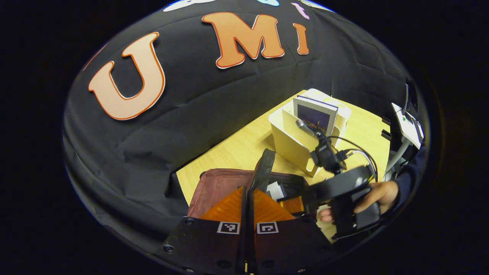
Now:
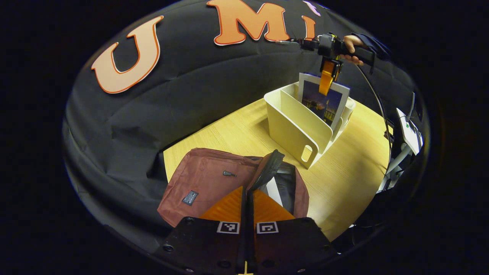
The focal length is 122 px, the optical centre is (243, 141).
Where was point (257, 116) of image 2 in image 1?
[262, 132]
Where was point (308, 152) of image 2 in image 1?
[311, 163]
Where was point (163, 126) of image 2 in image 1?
[175, 149]
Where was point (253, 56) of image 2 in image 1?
[253, 76]
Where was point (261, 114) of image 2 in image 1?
[265, 130]
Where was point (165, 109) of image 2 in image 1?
[176, 134]
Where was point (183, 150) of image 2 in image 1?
[196, 170]
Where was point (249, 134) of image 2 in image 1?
[256, 151]
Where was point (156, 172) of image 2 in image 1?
[172, 191]
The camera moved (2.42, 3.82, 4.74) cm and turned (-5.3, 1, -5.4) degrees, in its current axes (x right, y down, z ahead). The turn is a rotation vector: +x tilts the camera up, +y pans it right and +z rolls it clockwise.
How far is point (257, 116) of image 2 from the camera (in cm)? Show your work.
Same point in image 1: (262, 132)
Lens distortion: small
Without the rotation = (262, 132) rotated by (5.3, -1, 5.4) degrees = (261, 122)
Parallax in y = 122 - 116 = 6 px, too small to triangulate
Depth ≈ 57.7 cm
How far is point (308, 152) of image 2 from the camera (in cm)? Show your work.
Same point in image 1: (311, 163)
Lens distortion: too large to triangulate
Depth ≈ 38.1 cm
